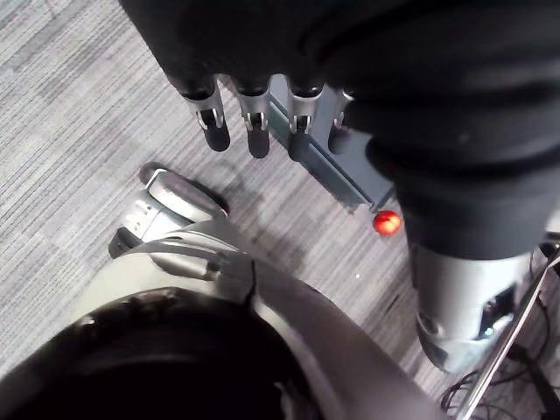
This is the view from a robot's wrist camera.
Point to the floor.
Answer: column 79, row 131
